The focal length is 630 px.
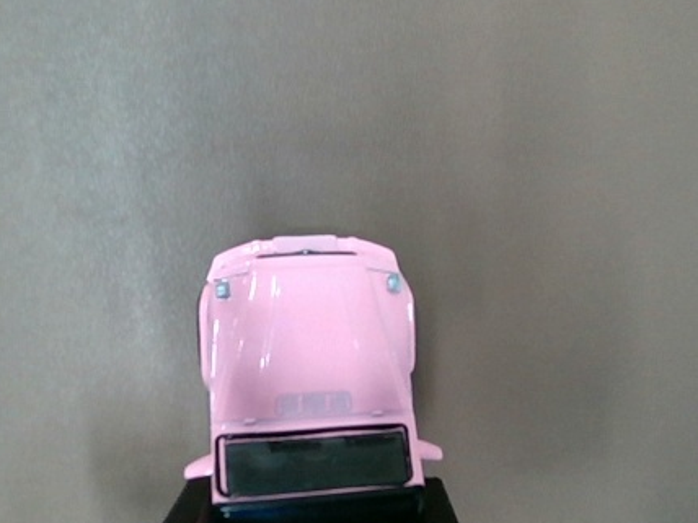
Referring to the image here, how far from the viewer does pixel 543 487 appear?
18.3cm

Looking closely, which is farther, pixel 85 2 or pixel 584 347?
pixel 584 347

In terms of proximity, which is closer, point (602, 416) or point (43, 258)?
point (43, 258)

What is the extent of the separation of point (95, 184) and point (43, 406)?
0.06 m

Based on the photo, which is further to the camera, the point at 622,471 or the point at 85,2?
the point at 622,471

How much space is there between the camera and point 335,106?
0.557 ft

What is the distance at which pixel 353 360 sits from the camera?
14.1 cm

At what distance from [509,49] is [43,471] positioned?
0.556 ft

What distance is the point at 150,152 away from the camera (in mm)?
165

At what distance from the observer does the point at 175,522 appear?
134 mm

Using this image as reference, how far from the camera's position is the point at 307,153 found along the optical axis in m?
0.17

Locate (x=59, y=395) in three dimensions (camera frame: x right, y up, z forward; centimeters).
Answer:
(-7.6, -3.5, 16.5)

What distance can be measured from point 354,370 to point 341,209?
4.9 cm

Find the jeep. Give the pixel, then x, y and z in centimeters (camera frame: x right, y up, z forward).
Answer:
(312,342), at (-0.8, -1.8, 14.1)

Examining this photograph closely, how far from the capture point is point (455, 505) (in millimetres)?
180

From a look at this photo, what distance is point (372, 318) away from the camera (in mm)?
144

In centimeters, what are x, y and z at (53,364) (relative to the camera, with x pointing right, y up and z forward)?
(-7.7, -2.7, 16.4)
